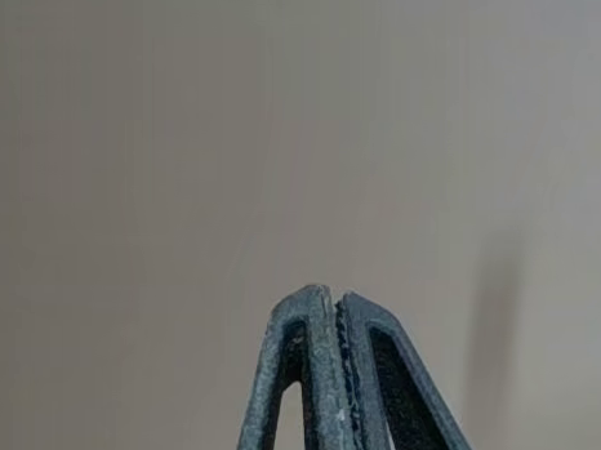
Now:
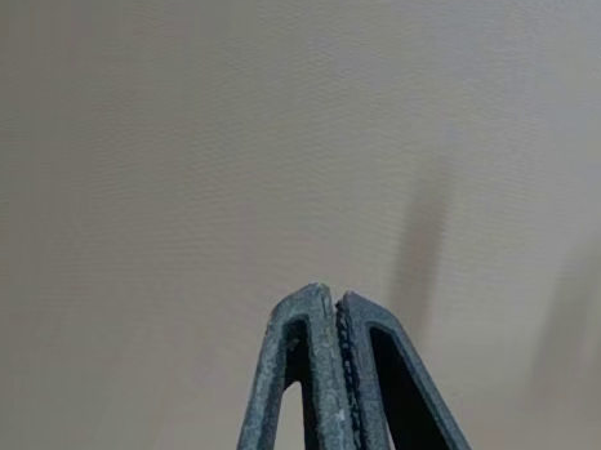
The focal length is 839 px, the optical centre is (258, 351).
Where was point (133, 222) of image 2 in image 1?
[180, 338]
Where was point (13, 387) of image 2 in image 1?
out of view
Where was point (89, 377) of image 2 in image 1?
out of view
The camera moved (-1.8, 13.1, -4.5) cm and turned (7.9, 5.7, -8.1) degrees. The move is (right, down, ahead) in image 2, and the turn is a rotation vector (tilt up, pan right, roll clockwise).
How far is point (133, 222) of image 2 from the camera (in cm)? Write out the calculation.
Same point in image 1: (180, 338)
Lens distortion: small
With the camera's turn undone = (180, 338) rotated by (-7.9, -5.7, 8.1) degrees = (88, 437)
Disparity in y = 437 - 222 = 215 px
Pixels from centre = 437 - 351 = 86 px
Depth = (focal length * move down - pixels from centre * move ahead) / disparity = (839 * 13.1 - 86 * (-4.5)) / 215 = (10990.9 - (-387)) / 215 = 11377.9 / 215 = 52.9 cm
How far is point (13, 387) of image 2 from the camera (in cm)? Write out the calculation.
Same point in image 1: out of view, so can't triangulate
Depth by eye: about 60.7 cm
